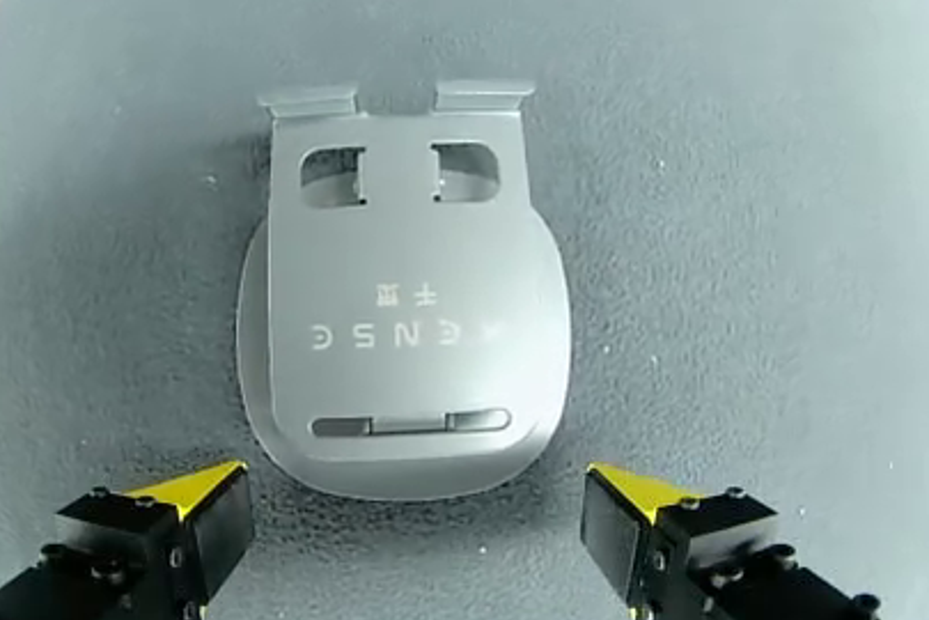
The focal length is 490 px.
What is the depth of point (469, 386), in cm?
10.0
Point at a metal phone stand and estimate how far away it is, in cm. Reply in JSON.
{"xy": [404, 320], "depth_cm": 10.1}
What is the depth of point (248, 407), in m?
0.116
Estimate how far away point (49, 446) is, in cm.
11.3
